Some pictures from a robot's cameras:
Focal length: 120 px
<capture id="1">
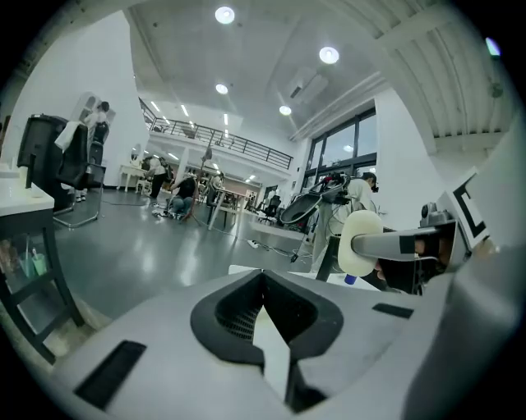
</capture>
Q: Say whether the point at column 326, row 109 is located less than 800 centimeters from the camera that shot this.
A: yes
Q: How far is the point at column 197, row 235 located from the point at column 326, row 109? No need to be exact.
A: 565 centimeters
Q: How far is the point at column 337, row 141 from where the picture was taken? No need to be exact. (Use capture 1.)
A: 406 centimeters
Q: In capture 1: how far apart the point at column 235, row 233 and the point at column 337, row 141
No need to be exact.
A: 495 centimeters
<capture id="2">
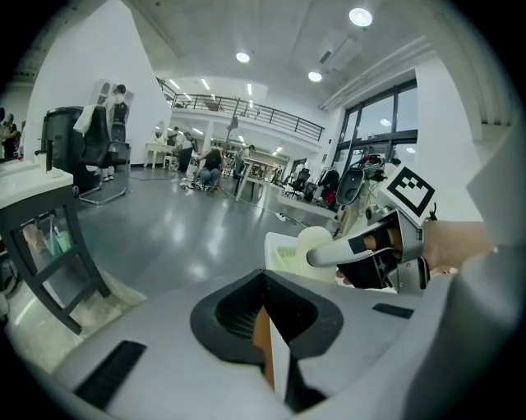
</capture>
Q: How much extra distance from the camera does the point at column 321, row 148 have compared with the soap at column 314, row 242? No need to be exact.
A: 521 centimeters
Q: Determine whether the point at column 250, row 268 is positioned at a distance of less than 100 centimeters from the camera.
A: yes
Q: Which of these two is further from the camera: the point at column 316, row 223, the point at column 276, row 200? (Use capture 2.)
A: the point at column 276, row 200
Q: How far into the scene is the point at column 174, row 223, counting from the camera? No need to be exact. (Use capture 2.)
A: 104 centimeters
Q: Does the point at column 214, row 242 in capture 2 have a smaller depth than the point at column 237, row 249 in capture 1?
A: yes
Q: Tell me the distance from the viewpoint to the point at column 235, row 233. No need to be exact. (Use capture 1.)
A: 235 centimeters
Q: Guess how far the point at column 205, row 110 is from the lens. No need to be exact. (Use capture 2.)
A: 451 centimeters
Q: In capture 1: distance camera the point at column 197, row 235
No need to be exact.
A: 174 centimeters
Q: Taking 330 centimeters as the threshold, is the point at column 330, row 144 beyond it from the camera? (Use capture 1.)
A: yes
